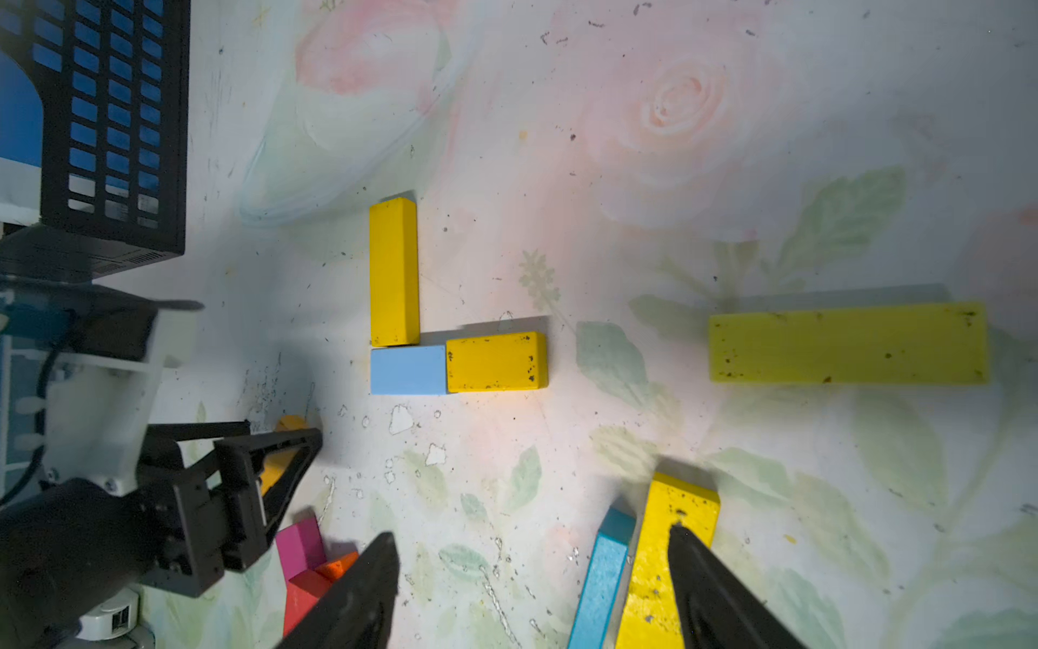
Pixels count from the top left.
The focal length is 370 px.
Query: Not the length, the width: how wide is the long yellow block at (394,214), in cm? Return JSON.
Result: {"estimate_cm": 3.3}
Query: If I'm looking through this camera, how far away is the long yellow block at (394,214), in cm? Return JSON.
Result: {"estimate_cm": 24.1}
Query: What is the real-world size of the long yellow block at (394,214) at its longest, in cm? Return JSON.
Result: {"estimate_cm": 9.0}
Query: In this picture, how far from the camera is the light blue block at (408,370), in cm? Return JSON.
Result: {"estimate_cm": 23.0}
Query: Taking depth into account, what's the distance between the long yellow block at (394,214) and the light blue block at (408,370), in cm? Return JSON.
Result: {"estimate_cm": 9.6}
